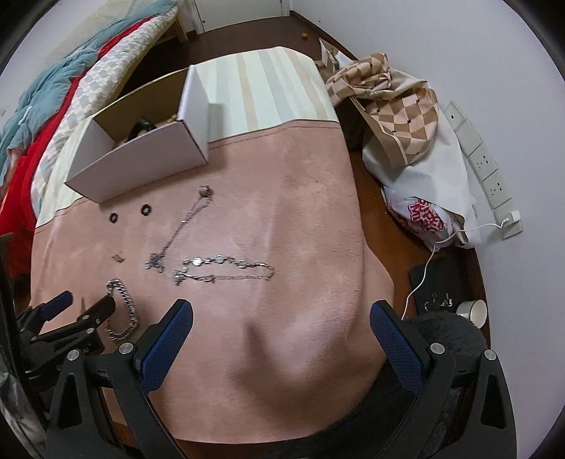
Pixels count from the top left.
Operator: Could you check which is nearer to the camera, point column 315, row 388 or point column 386, row 242?
Robot: Point column 315, row 388.
Operator: How far apart are point column 442, row 258 and point column 315, row 388 in real space, point to point?
Robot: 654 mm.
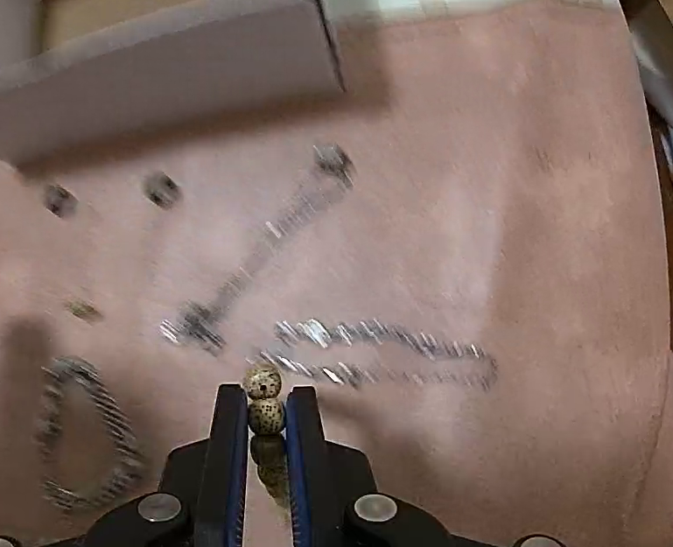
Operator: Could you check which is nearer to the camera, point column 545, row 311 or point column 65, row 158?
Robot: Point column 545, row 311.
Operator: How far apart are point column 545, row 311 and point column 586, row 70 in real space, point to point?
Robot: 113 mm.
